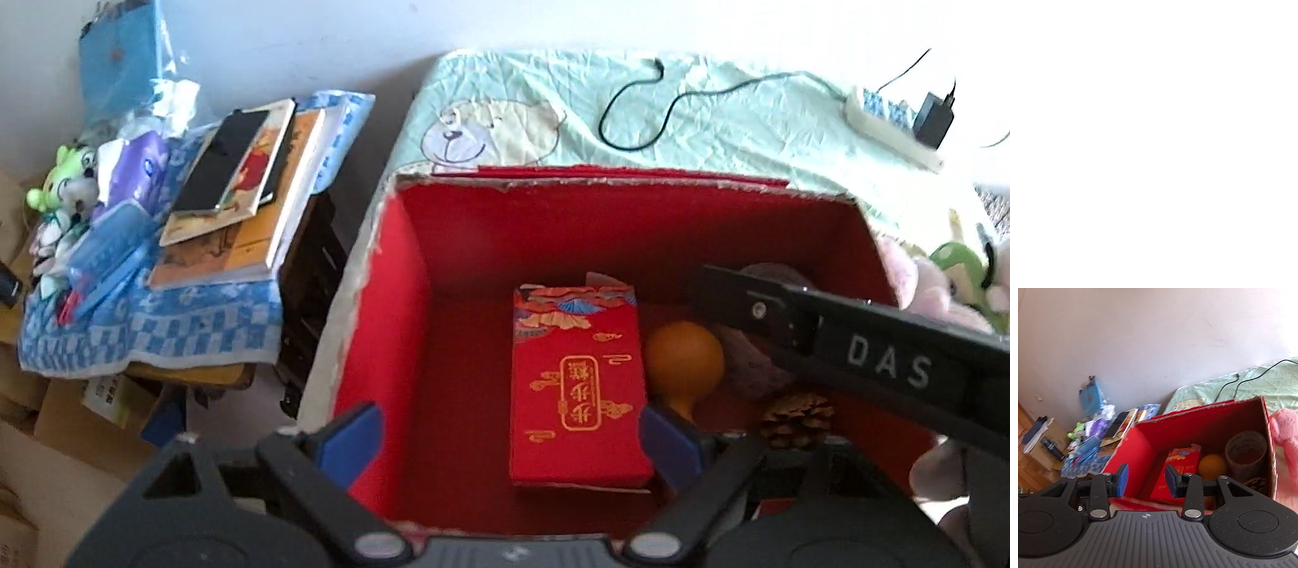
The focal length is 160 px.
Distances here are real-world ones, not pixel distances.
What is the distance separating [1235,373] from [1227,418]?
1.343 feet

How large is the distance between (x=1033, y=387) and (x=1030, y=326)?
30.66 inches

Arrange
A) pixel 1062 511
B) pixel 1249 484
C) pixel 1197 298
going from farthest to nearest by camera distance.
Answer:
pixel 1197 298 > pixel 1249 484 > pixel 1062 511

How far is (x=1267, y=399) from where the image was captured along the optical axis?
380 mm

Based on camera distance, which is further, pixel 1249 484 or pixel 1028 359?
pixel 1028 359

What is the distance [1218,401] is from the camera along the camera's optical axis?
1.661 feet

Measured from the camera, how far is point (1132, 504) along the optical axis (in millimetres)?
203

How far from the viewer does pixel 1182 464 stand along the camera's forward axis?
0.322 metres

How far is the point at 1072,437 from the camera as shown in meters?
1.032

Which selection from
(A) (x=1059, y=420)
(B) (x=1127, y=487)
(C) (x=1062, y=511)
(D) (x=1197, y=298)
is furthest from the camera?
(A) (x=1059, y=420)

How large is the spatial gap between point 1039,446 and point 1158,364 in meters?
1.030

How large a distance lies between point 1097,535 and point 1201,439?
32.2 cm

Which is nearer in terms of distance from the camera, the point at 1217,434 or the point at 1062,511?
the point at 1062,511

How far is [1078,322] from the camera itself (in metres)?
0.643

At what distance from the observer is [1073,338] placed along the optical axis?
733 mm

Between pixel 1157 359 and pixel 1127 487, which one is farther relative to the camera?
pixel 1157 359

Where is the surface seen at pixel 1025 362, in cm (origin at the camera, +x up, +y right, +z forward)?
(63.4, -125.0, 104.4)

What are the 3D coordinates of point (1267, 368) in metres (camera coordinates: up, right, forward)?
(0.227, 0.423, 0.481)

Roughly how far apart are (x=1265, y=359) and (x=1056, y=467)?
4.364ft

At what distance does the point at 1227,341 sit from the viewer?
1.688 ft

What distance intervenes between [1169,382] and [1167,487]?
1.863 feet

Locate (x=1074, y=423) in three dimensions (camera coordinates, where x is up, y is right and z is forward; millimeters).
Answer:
(45, -804, 1411)

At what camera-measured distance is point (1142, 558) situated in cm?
3.5
